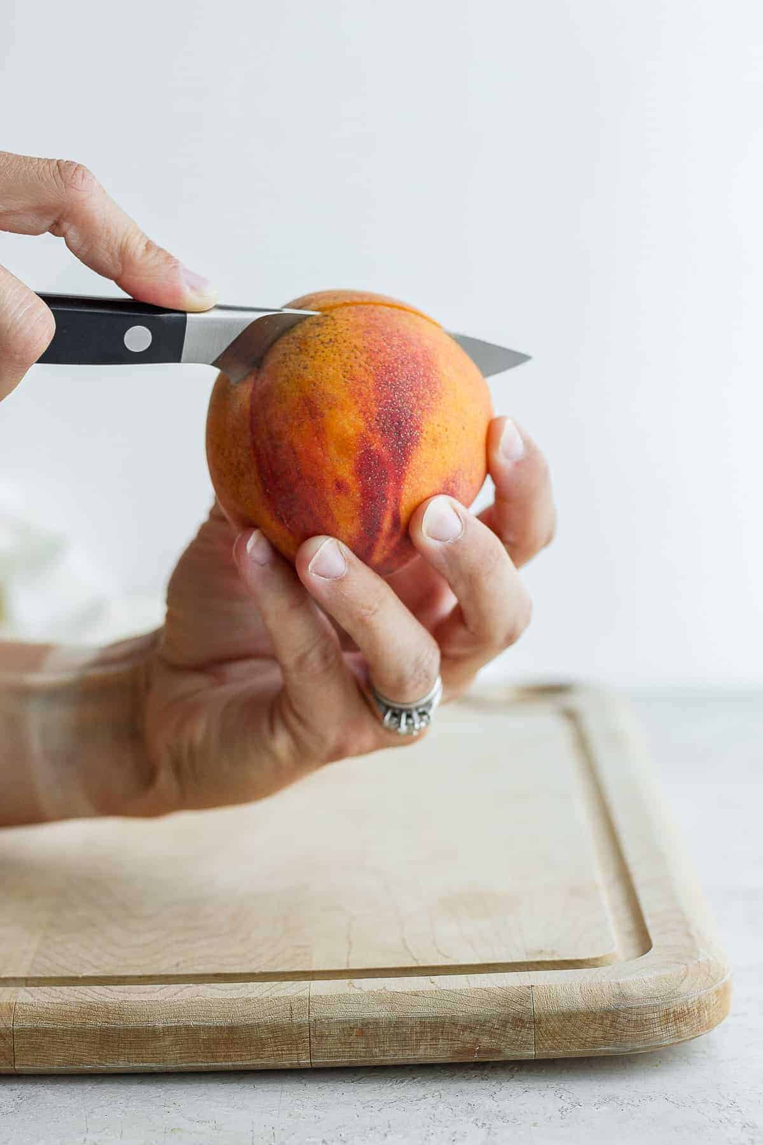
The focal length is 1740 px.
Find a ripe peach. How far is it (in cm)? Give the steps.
Pixel: (349, 429)
Edges: (219, 495), (472, 364)
Span in pixels = sqrt((472 - 219)^2 + (495 - 364)^2) = 285 px
Physical span ≈ 6.9 cm
Depth = focal length * physical span / span in pixels = 1740 * 6.9 / 285 = 42.1 cm
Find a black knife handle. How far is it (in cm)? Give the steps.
Pixel: (112, 332)
Edges: (56, 329), (184, 336)
Span in pixels = sqrt((184 - 56)^2 + (336 - 329)^2) = 128 px
Physical span ≈ 3.1 cm
Depth = focal length * physical span / span in pixels = 1740 * 3.1 / 128 = 42.1 cm
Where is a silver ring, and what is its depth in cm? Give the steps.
Pixel: (407, 711)
Edges: (379, 715), (439, 701)
Span in pixels = sqrt((439 - 379)^2 + (715 - 701)^2) = 62 px
Physical span ≈ 1.7 cm
Depth = focal length * physical span / span in pixels = 1740 * 1.7 / 62 = 47.7 cm
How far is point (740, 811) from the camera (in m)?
0.577
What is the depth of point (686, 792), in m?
0.597
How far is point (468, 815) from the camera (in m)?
0.537
